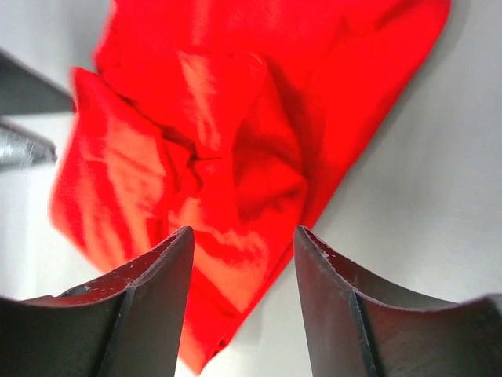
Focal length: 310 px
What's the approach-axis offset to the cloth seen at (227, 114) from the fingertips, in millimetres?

57 millimetres

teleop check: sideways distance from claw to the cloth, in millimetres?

9 millimetres left

